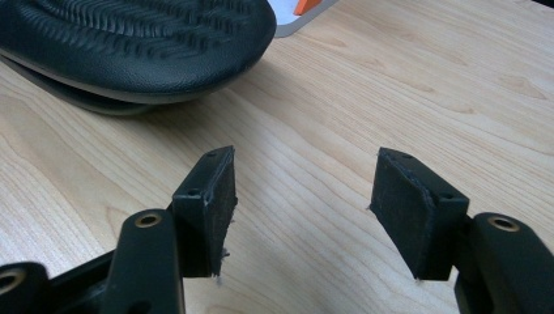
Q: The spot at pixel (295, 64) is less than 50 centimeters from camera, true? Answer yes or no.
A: yes
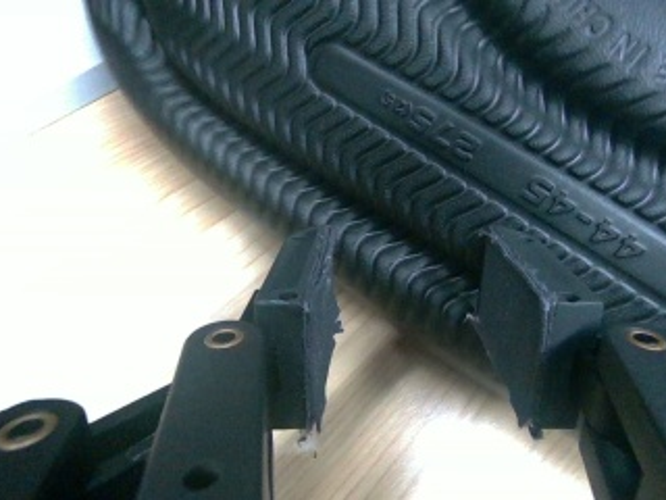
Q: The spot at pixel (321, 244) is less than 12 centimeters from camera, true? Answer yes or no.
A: yes
